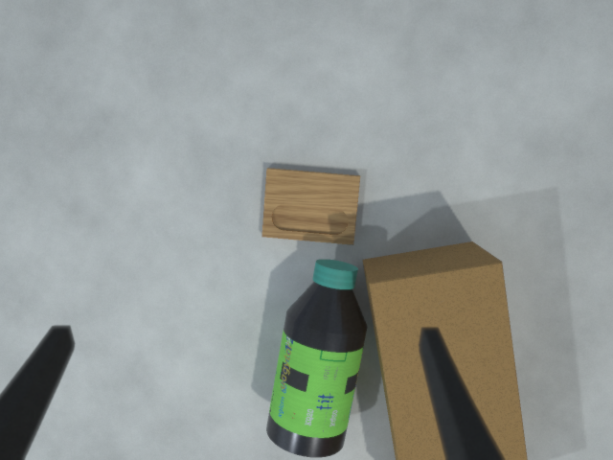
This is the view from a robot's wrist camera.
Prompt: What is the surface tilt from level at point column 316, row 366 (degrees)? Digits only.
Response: 5

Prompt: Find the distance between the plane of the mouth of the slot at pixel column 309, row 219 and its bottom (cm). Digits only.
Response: 0.3

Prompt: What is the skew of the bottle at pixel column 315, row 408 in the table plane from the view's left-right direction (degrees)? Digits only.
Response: 80

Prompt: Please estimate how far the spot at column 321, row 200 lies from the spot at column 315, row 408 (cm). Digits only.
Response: 14.4

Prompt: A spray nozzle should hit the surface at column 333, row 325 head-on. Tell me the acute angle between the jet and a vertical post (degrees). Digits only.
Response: 33

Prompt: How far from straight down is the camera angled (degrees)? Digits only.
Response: 9

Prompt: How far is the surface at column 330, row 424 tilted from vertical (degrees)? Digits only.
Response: 59

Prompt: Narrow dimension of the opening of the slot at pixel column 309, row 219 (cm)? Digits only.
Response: 1.9

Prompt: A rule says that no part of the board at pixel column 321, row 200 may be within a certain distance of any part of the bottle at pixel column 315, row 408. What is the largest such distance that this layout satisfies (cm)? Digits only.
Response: 1.3

